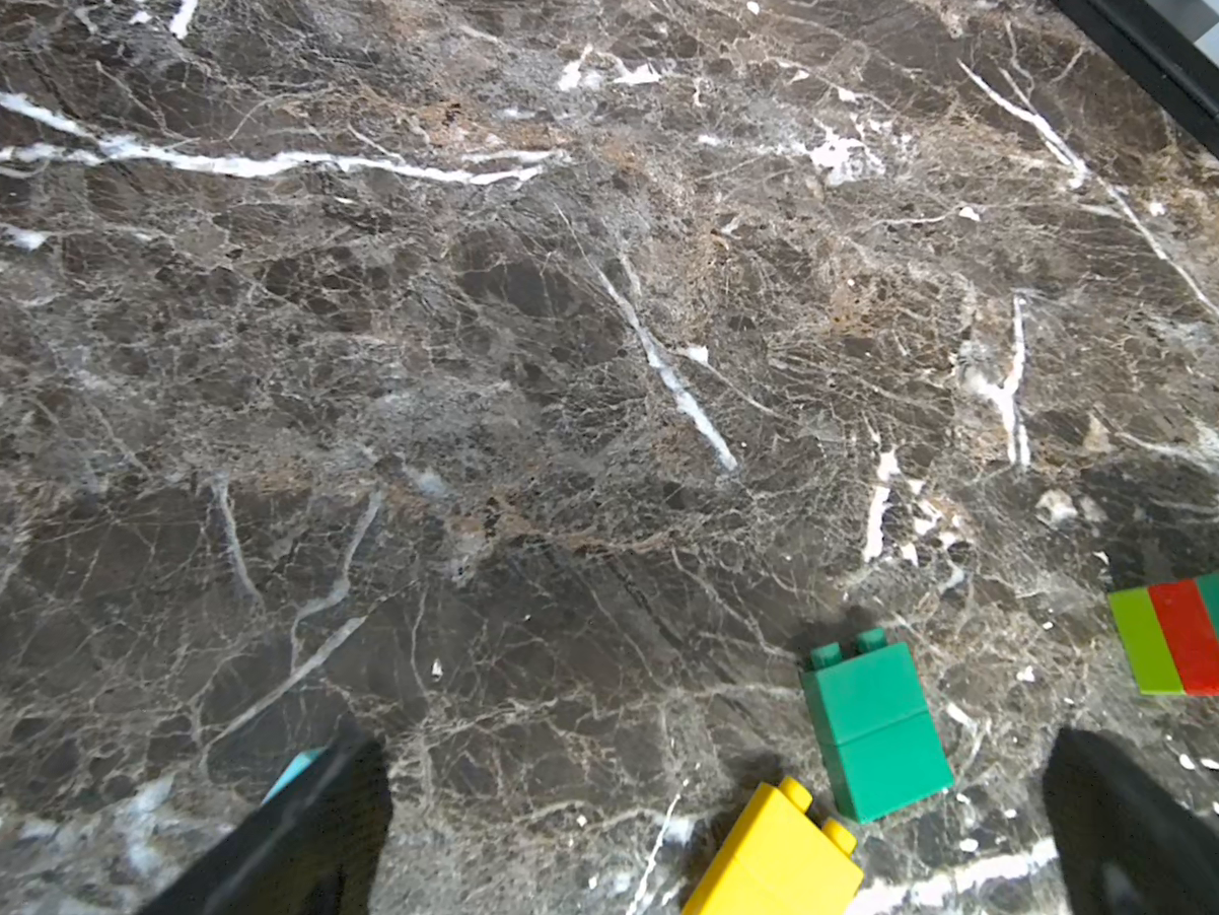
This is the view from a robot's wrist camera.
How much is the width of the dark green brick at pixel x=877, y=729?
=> 3.4 cm.
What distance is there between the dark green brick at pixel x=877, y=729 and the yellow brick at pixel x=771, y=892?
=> 4.9 cm.
